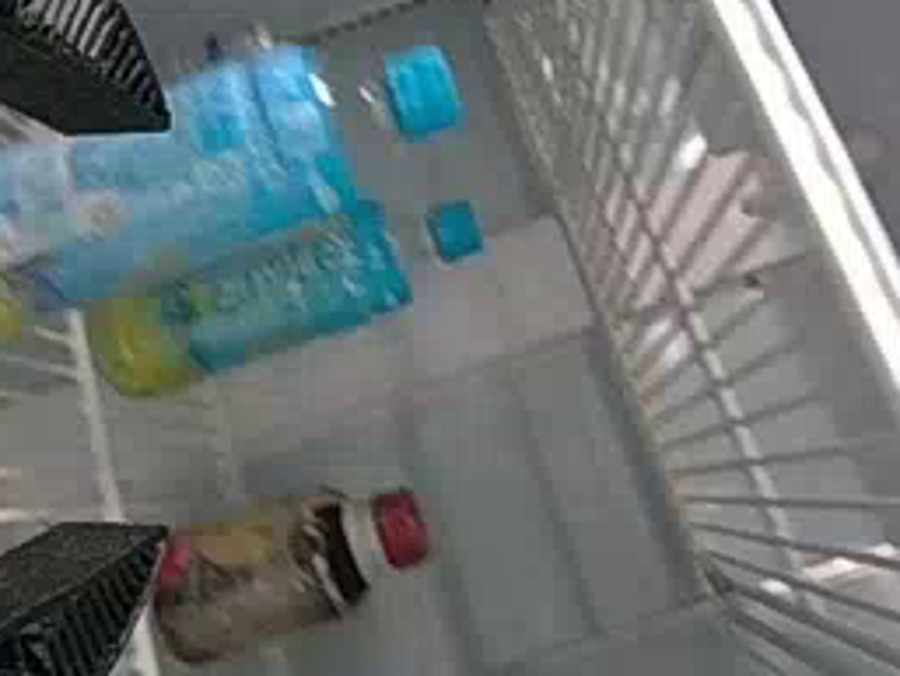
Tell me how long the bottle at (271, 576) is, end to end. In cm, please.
12.6 cm
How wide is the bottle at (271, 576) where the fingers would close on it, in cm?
5.8 cm
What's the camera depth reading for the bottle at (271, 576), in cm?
33.9 cm
